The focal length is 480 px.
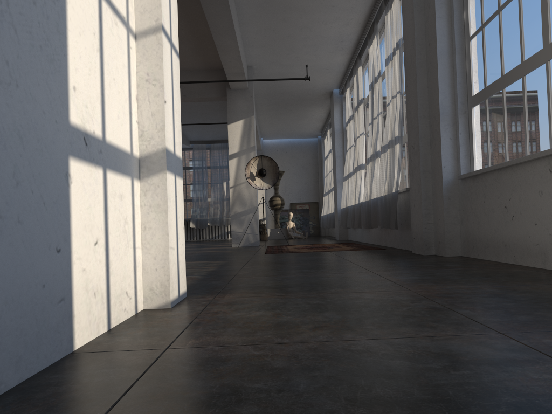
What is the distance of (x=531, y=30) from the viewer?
151 inches

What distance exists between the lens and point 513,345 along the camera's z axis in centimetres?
142

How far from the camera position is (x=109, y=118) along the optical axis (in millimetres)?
1979

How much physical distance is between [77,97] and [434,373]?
1450mm

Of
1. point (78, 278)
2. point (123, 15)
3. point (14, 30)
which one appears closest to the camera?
point (14, 30)

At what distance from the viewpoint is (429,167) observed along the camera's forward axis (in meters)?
5.56

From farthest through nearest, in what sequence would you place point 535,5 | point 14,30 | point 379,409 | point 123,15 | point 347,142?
point 347,142, point 535,5, point 123,15, point 14,30, point 379,409

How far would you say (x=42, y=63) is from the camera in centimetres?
142

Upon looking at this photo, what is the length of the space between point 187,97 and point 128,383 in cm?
1015

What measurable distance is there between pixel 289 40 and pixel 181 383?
8.83 m

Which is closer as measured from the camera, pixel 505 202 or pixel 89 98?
pixel 89 98

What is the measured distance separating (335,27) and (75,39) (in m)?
7.65

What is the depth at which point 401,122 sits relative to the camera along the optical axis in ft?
21.7

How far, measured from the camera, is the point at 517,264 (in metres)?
3.95

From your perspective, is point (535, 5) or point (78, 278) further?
point (535, 5)

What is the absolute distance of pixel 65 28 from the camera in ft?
5.21

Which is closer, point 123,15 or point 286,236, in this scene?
point 123,15

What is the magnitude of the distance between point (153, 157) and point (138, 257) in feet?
1.65

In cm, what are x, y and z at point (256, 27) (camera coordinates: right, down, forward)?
(-71, -339, 853)

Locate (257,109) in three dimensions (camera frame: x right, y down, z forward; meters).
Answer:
(-1.17, -3.25, 14.32)

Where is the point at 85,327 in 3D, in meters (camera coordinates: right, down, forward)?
(-0.73, 0.38, 1.67)

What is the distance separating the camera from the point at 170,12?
2593 mm

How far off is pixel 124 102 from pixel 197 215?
55.5 feet
